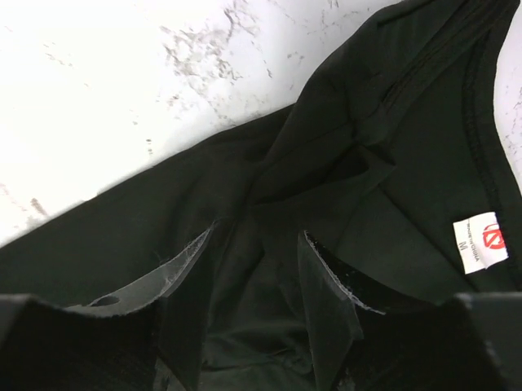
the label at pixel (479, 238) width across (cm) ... 2
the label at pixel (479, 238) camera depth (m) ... 0.17
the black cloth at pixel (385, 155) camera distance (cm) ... 16
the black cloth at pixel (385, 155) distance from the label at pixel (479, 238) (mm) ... 73
